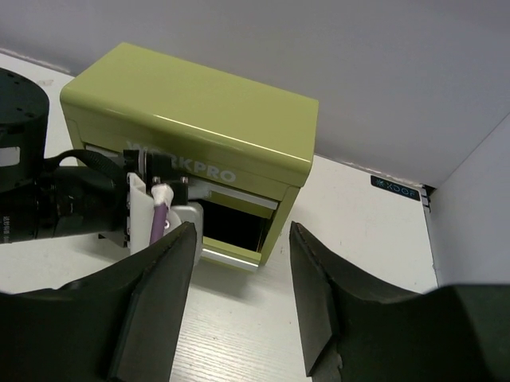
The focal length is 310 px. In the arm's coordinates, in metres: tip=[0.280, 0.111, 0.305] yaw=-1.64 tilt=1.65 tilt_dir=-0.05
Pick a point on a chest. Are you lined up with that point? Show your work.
Chest: pixel (199, 95)
Spot straight below the gripper: (201, 380)
Offset right in the picture ≈ -0.047 m
Offset up in the picture ≈ 0.243 m
Picture right, in the arm's axes = (cos(yaw), sin(yaw)) = (cos(-1.64), sin(-1.64)) = (-0.069, -0.998)
Picture up, in the arm's axes = (-sin(yaw), cos(yaw)) = (0.998, -0.069)
Move = offset right × picture right + offset up × picture up = -0.047 × (-0.069, -0.998) + 0.243 × (0.998, -0.069) = (0.246, 0.030) m
New position = tip + move = (0.280, 0.111) + (0.246, 0.030) = (0.526, 0.141) m
Length of the move = √(0.246² + 0.030²) = 0.248 m
Lined up (within 0.02 m)? 0.248 ≥ 0.02, so no
